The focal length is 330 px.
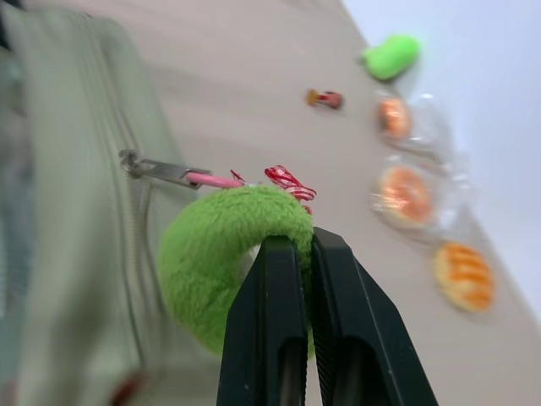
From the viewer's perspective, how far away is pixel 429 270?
439 mm

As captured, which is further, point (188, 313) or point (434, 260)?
point (434, 260)

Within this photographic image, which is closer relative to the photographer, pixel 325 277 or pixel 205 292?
pixel 325 277

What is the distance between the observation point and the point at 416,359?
5.9 cm

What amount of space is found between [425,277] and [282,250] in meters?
0.413

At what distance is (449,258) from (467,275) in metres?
0.029

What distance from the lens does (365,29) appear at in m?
0.732

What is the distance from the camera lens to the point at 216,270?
97mm

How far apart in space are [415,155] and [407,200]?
0.513ft

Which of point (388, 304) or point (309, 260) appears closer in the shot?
point (388, 304)

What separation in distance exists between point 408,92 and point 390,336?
683mm

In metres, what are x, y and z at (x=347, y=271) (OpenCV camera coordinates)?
(0.018, 0.015, 0.073)

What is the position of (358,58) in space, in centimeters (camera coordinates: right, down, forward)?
(19.0, -29.5, 67.9)

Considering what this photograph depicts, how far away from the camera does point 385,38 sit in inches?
27.12

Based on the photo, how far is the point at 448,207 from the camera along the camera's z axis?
45.6 centimetres

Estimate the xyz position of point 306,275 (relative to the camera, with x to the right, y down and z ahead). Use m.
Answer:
(0.011, 0.019, 0.087)

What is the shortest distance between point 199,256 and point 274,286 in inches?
1.37

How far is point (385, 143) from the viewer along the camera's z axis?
0.550 metres

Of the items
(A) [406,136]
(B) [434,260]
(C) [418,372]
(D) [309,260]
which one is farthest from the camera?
(A) [406,136]

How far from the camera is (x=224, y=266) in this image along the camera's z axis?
96 mm

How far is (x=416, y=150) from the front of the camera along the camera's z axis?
567 mm

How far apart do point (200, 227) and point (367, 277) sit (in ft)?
0.154

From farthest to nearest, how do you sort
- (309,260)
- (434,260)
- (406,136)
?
1. (406,136)
2. (434,260)
3. (309,260)
